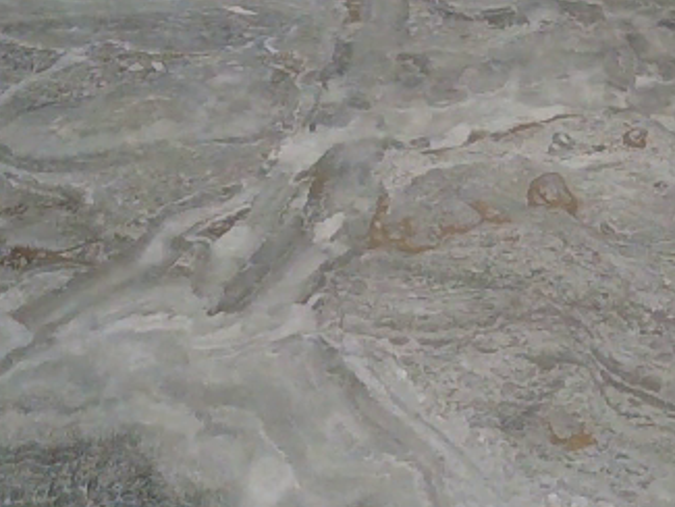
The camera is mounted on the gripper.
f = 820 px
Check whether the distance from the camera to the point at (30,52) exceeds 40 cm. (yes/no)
no
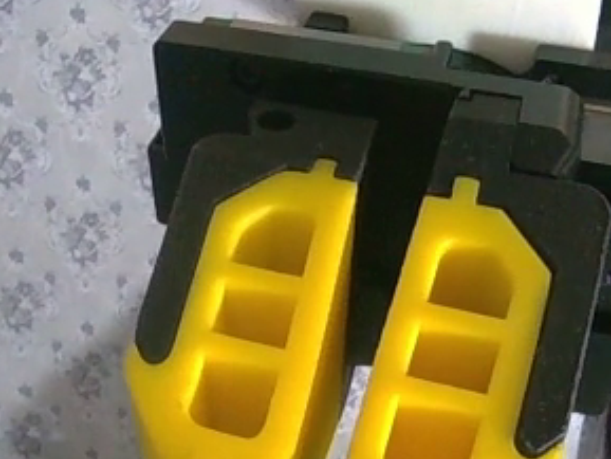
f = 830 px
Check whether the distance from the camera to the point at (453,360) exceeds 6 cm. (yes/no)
yes
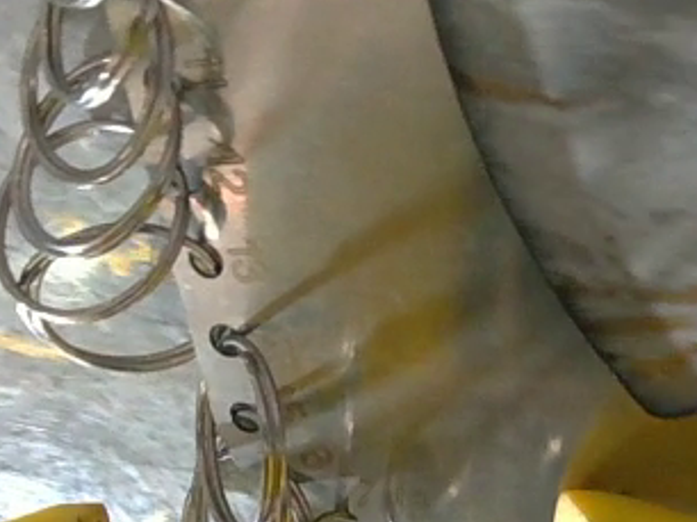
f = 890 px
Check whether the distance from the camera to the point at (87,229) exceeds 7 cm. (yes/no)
yes
